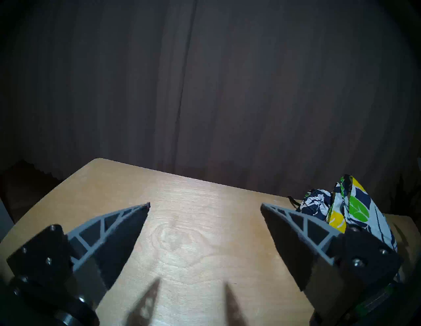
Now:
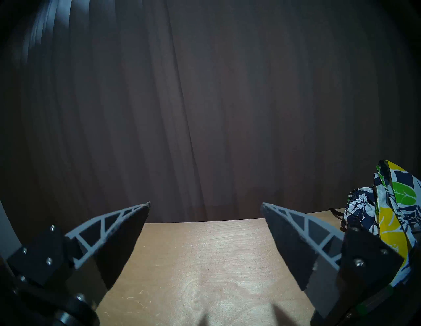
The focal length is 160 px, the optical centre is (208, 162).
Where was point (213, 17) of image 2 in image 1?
out of view
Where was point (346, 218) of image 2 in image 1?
[301, 208]
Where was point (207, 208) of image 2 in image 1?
[177, 165]
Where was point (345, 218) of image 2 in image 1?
[301, 208]
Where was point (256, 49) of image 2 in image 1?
[278, 30]
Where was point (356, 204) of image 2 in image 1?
[313, 200]
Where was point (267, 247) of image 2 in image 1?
[231, 210]
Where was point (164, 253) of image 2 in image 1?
[139, 194]
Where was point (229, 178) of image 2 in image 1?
[207, 144]
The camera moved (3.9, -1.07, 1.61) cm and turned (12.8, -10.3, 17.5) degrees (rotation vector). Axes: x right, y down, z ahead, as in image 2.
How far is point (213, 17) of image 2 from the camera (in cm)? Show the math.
Same point in image 1: out of view, so can't triangulate
Depth by eye ≈ 69.6 cm
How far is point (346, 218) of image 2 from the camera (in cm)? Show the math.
Same point in image 1: (301, 208)
Lens distortion: too large to triangulate
Depth by eye ≈ 25.4 cm
